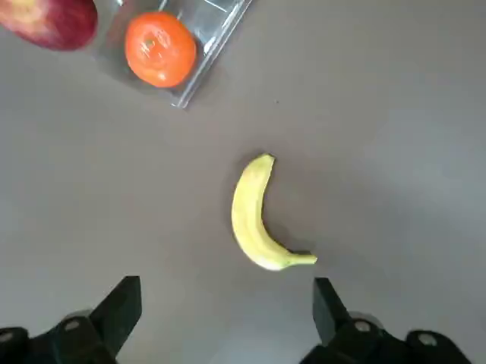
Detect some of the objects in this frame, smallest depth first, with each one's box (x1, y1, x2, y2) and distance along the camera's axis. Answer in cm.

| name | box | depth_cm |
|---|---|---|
| red apple | [0, 0, 97, 51] | 25.6 |
| clear plastic container | [95, 0, 252, 108] | 36.0 |
| yellow banana | [232, 154, 317, 271] | 40.9 |

